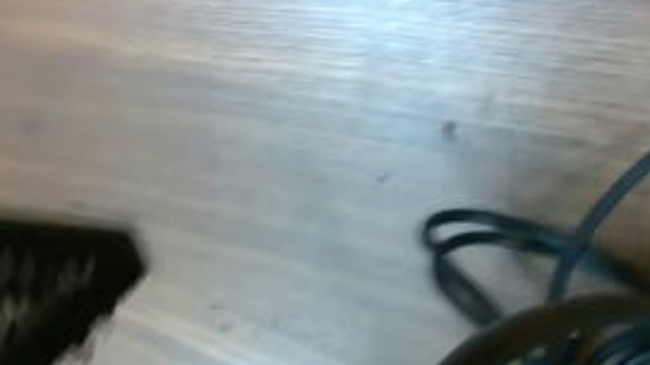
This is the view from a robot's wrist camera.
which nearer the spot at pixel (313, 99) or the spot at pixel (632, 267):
The spot at pixel (632, 267).
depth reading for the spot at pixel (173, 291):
17.2 inches.
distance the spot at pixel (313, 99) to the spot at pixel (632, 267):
6.5 inches.
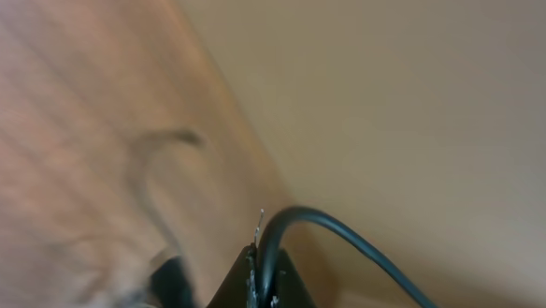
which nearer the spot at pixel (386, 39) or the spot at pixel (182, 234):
The spot at pixel (386, 39).
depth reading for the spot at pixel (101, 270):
16.3 inches.
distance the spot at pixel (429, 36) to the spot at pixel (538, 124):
8.0 inches.
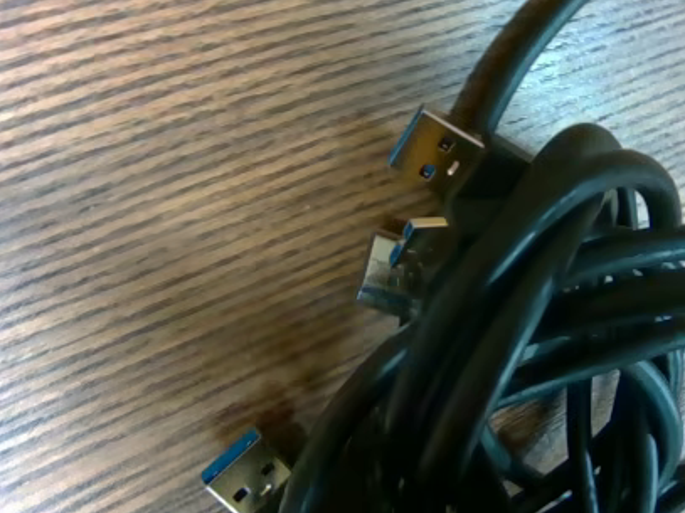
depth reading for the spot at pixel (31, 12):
3.0 inches.
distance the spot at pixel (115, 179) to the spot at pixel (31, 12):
0.9 inches.
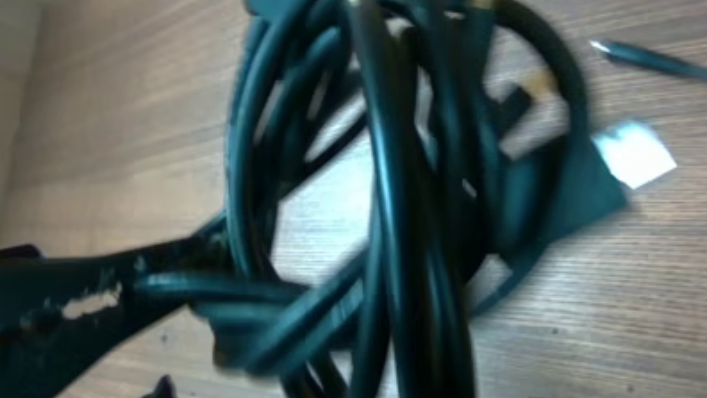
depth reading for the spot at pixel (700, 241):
10.7 inches.
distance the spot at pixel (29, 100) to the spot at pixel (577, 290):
30.9 inches.
